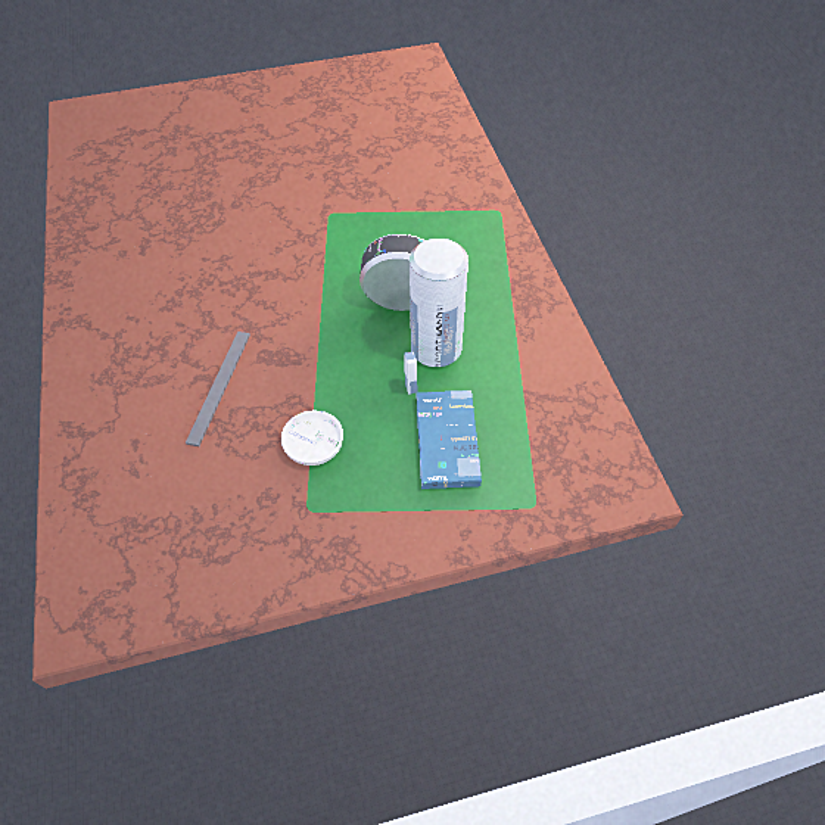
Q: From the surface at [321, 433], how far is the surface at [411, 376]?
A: 10.3 centimeters.
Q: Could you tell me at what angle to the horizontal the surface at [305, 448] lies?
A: 0 degrees.
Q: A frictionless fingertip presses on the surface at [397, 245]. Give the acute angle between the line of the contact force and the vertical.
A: 4 degrees.
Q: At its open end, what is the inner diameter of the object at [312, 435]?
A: 5.5 centimeters.
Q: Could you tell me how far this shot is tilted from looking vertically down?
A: 34 degrees.
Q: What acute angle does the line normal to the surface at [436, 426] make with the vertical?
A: 0 degrees.
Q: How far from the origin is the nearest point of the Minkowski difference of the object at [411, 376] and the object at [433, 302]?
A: 2.2 centimeters.
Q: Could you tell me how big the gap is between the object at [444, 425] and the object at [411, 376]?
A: 0.8 centimeters.
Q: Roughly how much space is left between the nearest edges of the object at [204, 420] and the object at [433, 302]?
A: 17.3 centimeters.
